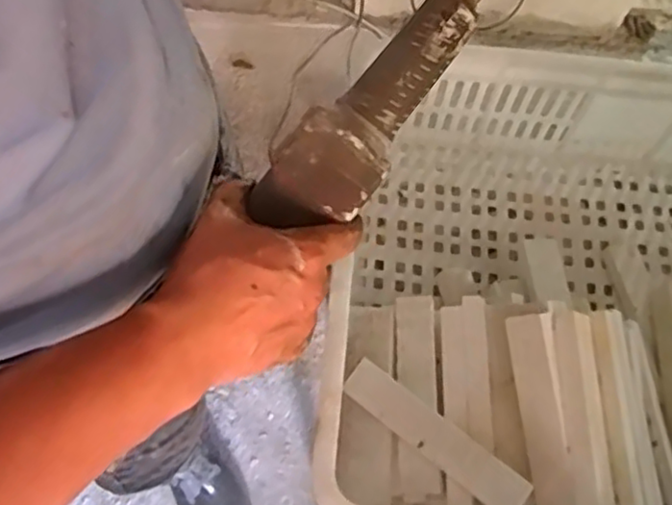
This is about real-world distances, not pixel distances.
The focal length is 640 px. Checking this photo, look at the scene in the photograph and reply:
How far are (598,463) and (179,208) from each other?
0.34 meters

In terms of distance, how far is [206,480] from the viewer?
1.10 m

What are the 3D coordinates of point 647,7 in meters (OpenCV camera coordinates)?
(0.729, -0.573, 1.458)

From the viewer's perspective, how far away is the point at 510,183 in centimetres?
69.2

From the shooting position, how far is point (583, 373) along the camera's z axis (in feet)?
1.60

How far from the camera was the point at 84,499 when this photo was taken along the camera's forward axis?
1.16 m

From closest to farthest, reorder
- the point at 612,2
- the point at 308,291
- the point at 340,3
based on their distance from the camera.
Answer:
the point at 308,291
the point at 612,2
the point at 340,3

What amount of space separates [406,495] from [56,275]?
0.31 m

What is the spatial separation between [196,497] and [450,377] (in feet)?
2.42

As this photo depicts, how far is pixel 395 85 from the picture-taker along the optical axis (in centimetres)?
39.2

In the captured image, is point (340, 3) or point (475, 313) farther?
point (340, 3)

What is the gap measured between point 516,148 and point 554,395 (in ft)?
1.01

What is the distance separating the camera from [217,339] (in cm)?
34.2

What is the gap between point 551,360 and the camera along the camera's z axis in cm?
49.1

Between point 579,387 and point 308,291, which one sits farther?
point 579,387

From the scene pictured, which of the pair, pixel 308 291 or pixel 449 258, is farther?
pixel 449 258

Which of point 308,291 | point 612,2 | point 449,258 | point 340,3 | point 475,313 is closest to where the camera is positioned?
point 308,291

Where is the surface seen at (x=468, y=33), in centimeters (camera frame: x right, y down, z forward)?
(8.4, -13.9, 39.7)

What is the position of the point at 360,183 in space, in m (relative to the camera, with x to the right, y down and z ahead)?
(0.015, -0.042, 0.387)

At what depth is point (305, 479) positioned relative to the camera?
1171mm

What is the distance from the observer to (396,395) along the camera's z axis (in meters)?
0.50

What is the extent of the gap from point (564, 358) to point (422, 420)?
11.6cm

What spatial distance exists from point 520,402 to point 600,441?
0.194ft
